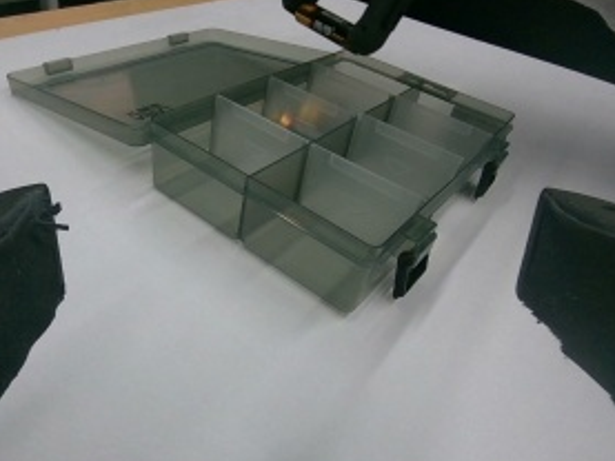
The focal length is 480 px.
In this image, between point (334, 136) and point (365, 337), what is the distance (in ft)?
0.369

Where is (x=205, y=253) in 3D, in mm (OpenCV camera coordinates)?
(-49, 11, 226)

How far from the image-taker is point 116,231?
0.224m

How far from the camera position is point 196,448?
6.10 inches

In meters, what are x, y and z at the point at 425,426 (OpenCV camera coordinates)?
(0.042, 0.072, 0.182)

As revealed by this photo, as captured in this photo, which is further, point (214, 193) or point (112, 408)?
point (214, 193)

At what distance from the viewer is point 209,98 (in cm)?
25.9

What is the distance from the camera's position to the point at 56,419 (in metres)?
0.150

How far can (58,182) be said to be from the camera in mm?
242

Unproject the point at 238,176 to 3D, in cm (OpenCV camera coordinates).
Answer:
(-3.1, -2.4, 21.0)

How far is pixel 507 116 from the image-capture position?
31.5 centimetres

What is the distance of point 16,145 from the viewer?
259mm

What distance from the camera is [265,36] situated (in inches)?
19.20

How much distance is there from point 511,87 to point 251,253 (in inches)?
15.71

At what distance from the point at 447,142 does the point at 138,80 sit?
222 millimetres

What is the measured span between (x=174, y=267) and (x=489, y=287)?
0.513ft

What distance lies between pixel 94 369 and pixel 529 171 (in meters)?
0.323

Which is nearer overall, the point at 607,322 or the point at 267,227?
the point at 607,322

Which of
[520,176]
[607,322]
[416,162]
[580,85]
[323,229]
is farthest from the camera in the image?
[580,85]

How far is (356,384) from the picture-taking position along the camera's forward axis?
0.189m

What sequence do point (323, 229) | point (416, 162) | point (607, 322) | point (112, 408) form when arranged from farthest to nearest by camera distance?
point (416, 162)
point (323, 229)
point (112, 408)
point (607, 322)

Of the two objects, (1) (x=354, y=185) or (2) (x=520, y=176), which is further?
(2) (x=520, y=176)

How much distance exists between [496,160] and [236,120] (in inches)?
6.20
